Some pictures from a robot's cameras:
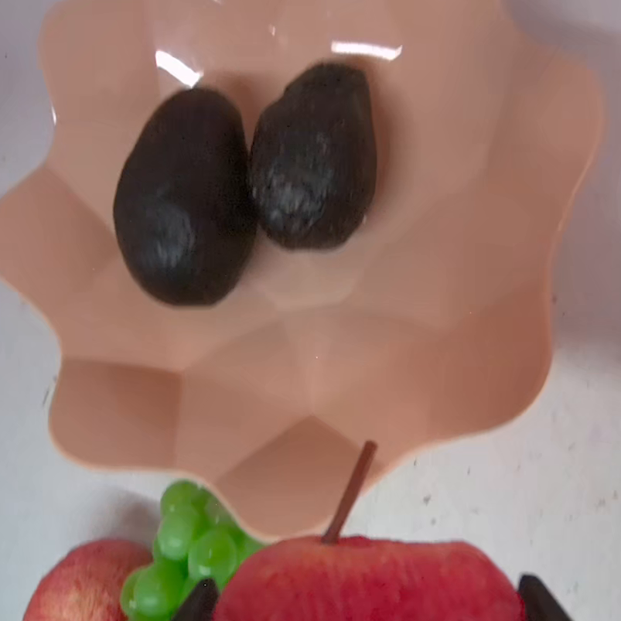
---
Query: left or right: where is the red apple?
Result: left
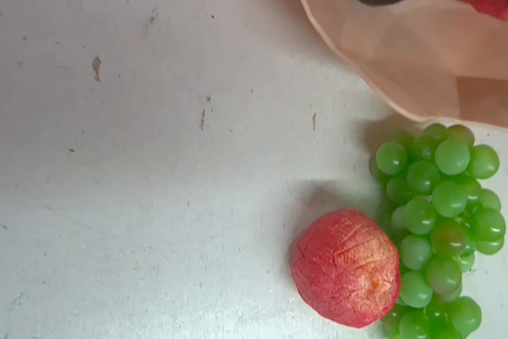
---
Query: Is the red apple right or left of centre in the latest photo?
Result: right
